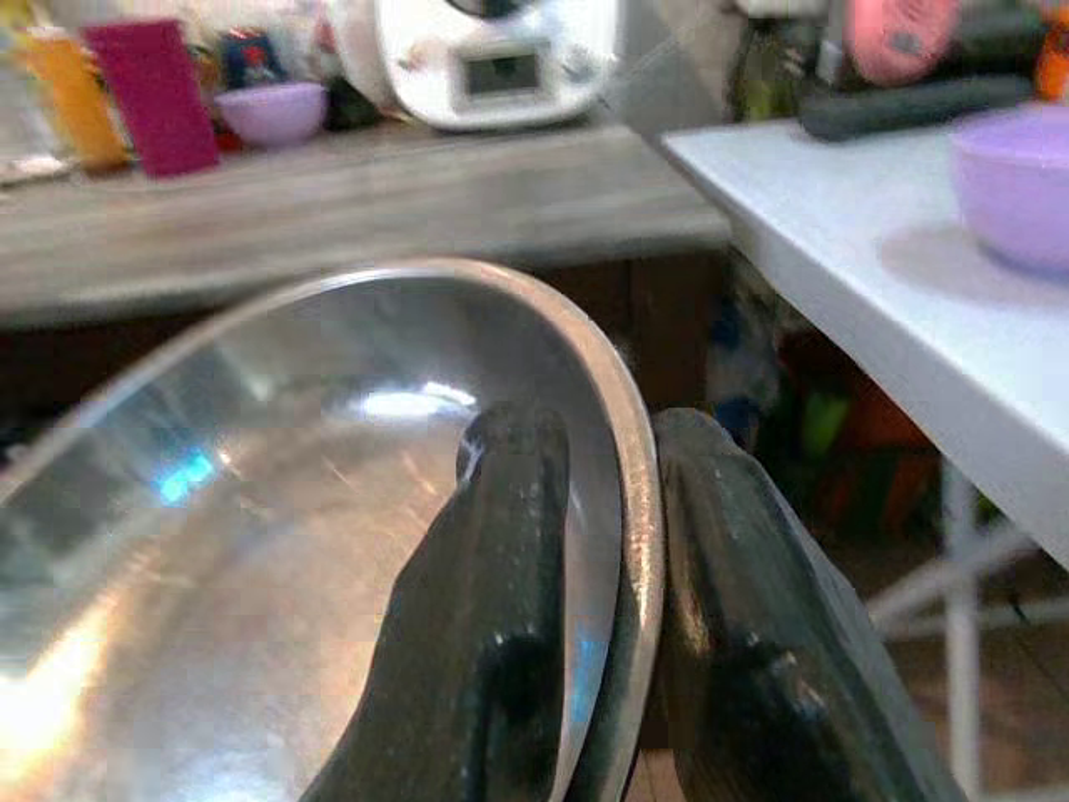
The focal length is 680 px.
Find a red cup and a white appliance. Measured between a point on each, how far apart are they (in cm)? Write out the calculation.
Red cup: at (154, 40), depth ≈ 72.7 cm
White appliance: at (470, 65), depth ≈ 76.4 cm
Offset across the image ≈ 33.8 cm
Depth offset = 76.4 - 72.7 = 3.7 cm
Straight-line distance = sqrt(offset across the image^2 + depth offset^2) = sqrt(33.8^2 + 3.7^2) = 34.0 cm
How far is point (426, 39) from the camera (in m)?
0.767
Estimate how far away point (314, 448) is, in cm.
18.2
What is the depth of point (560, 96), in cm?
75.9
